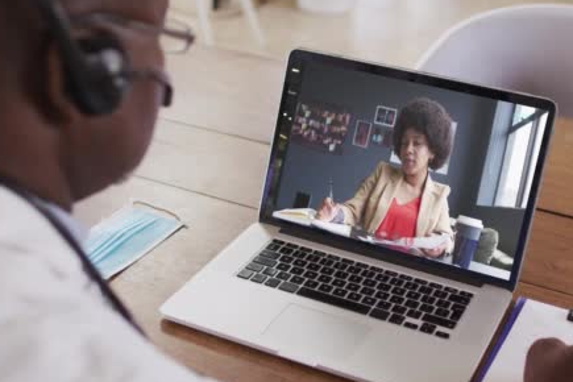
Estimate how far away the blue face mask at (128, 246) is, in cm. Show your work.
Opposite edges: (97, 269), (172, 214)
True span ≈ 12.1 cm
Apparent span = √((172 − 97)² + (269 − 214)²) = 93 px
Focal length ≈ 900 px
Distance from the camera = focal length × true span ÷ apparent span = 900 × 12.1 ÷ 93 = 117.1 cm
